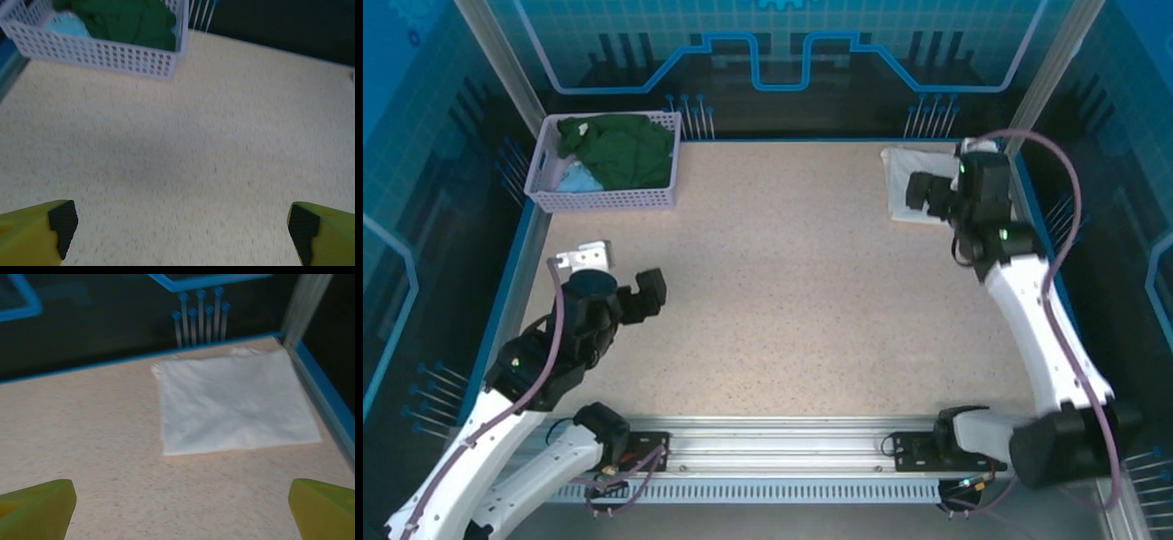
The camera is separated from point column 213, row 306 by 0.470 metres.
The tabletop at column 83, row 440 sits 0.428 metres from the camera.
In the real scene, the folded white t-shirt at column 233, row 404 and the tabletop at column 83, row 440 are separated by 0.306 metres, point to point.
